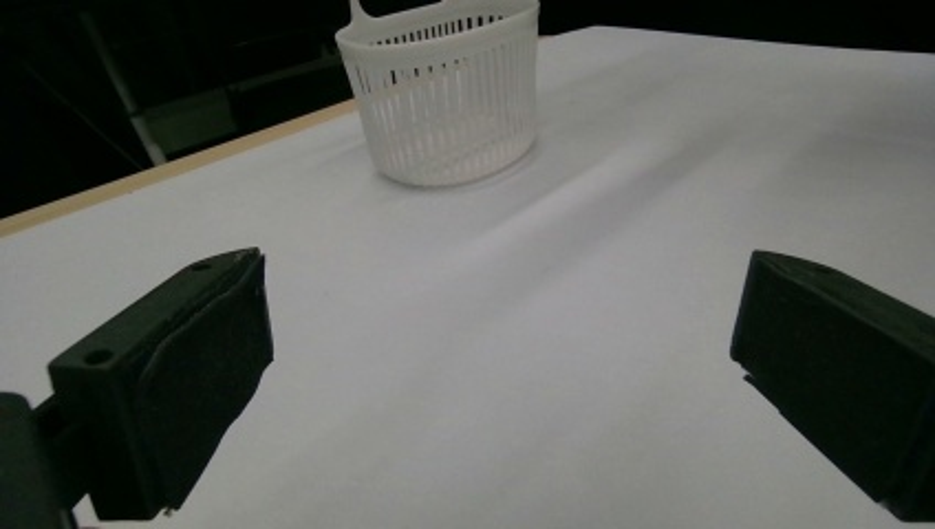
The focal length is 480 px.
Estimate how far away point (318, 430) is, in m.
0.18
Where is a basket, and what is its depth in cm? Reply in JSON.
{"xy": [442, 100], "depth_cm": 28.9}
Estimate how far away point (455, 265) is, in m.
0.26
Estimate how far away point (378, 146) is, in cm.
32.3
